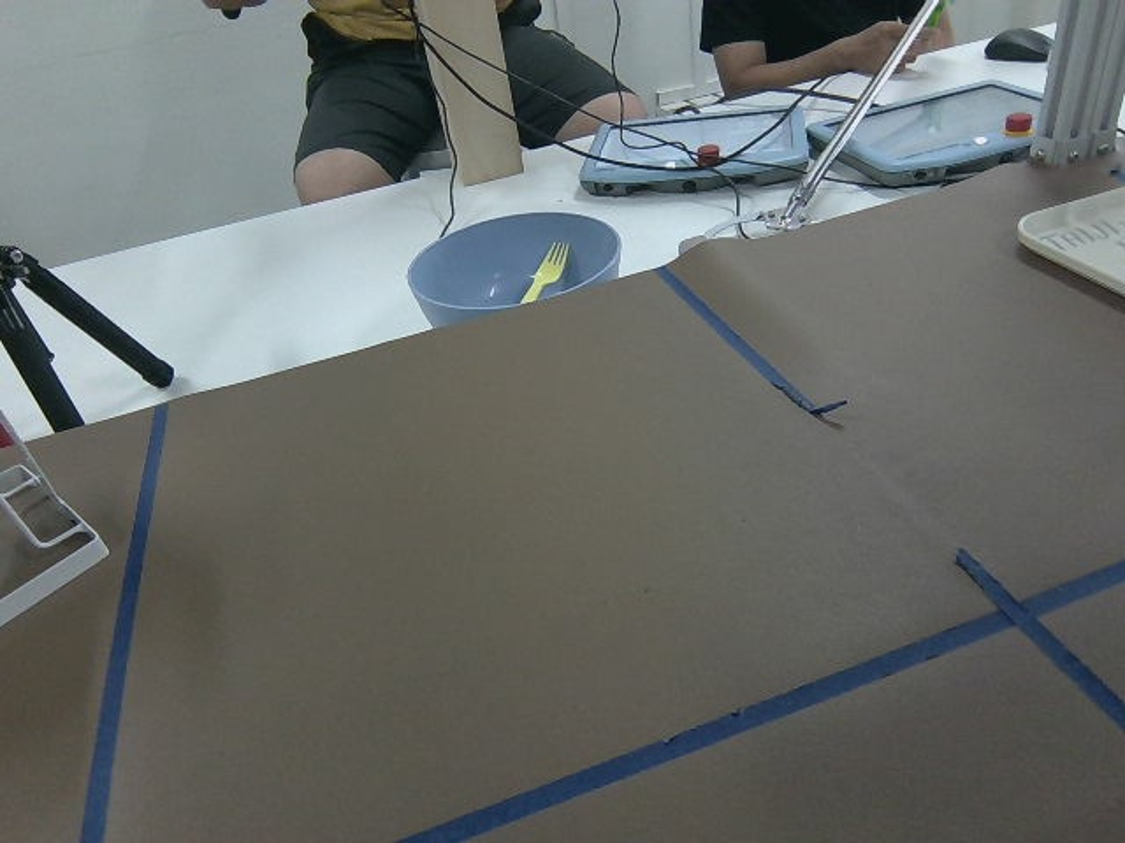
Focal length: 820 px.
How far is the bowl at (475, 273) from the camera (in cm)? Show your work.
Physical size ≈ 19.3 cm
Edges: (411, 288), (615, 232)
Size in the image = sqrt((615 - 411)^2 + (288 - 232)^2) = 212 px
Depth = focal length * physical size / size in the image = 820 * 19.3 / 212 = 74.7 cm
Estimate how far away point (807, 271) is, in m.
0.628
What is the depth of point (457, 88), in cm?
110.1
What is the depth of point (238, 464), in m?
0.530
